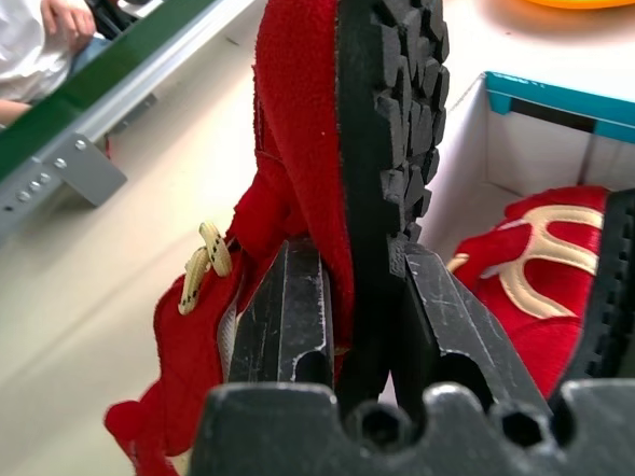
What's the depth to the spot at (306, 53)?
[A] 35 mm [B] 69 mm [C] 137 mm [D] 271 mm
B

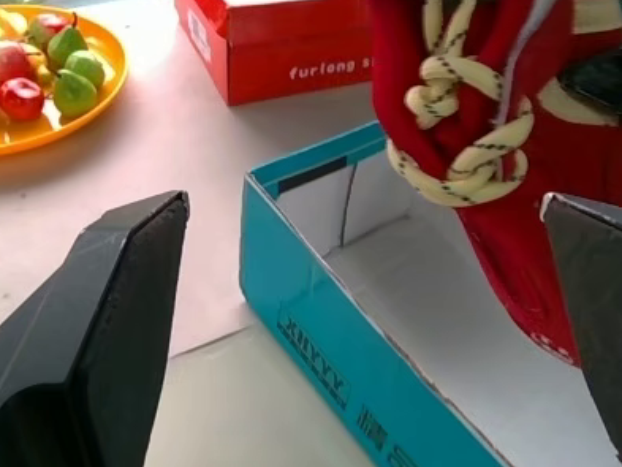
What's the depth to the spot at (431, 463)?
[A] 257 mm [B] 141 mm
A

